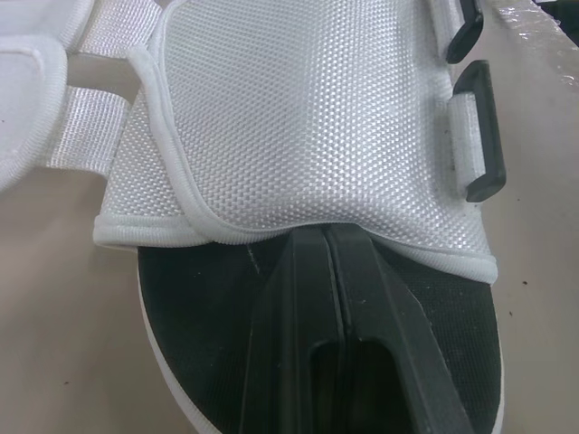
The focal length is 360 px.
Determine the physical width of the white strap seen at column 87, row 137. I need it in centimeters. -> 1.8 centimeters
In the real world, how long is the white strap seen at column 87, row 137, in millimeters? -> 26 millimeters
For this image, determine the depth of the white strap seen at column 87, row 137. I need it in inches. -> 4.2 inches
